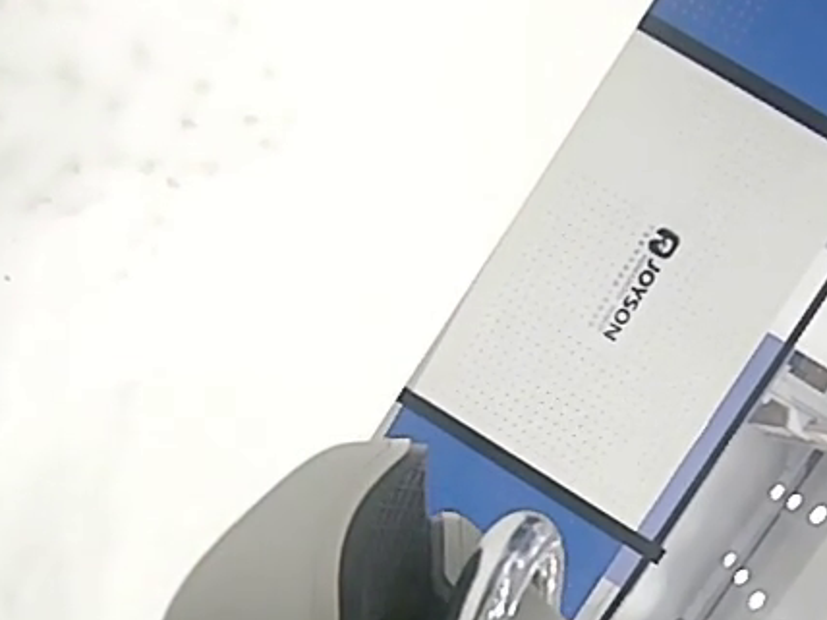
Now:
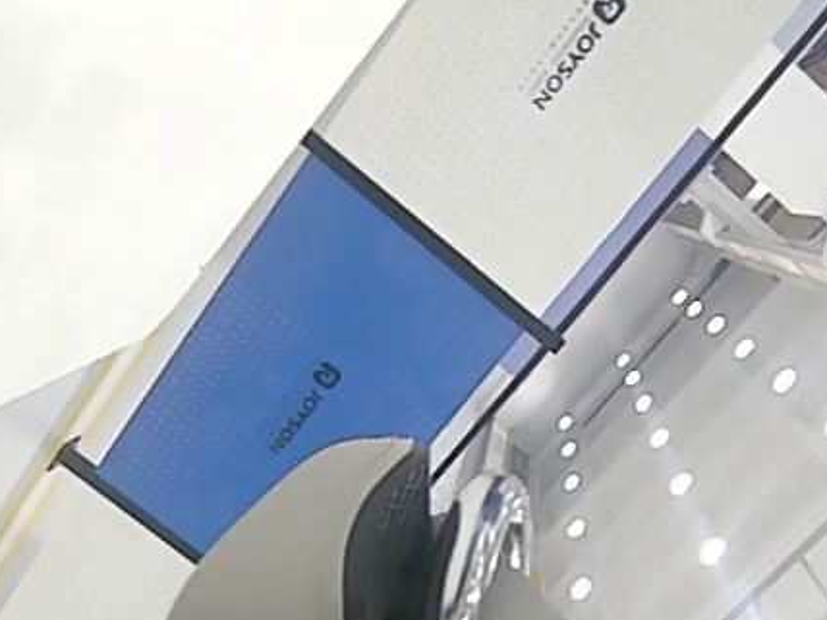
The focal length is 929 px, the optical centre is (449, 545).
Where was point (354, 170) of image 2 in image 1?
[445, 416]
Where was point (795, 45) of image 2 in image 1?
out of view
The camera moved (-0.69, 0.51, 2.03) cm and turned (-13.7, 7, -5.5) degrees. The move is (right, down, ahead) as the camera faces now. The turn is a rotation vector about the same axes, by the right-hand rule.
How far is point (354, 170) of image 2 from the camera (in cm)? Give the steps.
In image 1: (445, 416)
Lens distortion: small
Corrected for the turn = (445, 416) rotated by (13.7, -7, 5.5) degrees = (351, 170)
Parallax in x = 351 - 354 = -3 px, too small to triangulate
Estimated depth ≈ 311.7 cm
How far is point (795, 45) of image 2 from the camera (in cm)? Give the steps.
In image 1: out of view, so can't triangulate
Estimated depth ≈ 278.5 cm
